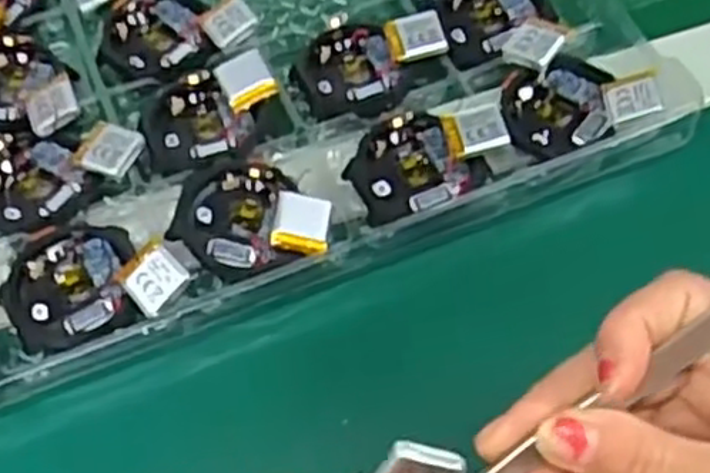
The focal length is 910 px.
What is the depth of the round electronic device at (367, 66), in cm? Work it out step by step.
Edge pixels: (289, 76), (441, 65)
Actual size: about 6.5 cm
Apparent size = sqrt((441 - 289)^2 + (76 - 65)^2) = 152 px
Depth = focal length * actual size / apparent size = 910 * 6.5 / 152 = 38.9 cm
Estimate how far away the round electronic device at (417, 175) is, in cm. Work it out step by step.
Edge pixels: (366, 217), (487, 161)
Actual size: about 5.3 cm
Apparent size = sqrt((487 - 366)^2 + (217 - 161)^2) = 133 px
Depth = focal length * actual size / apparent size = 910 * 5.3 / 133 = 36.3 cm
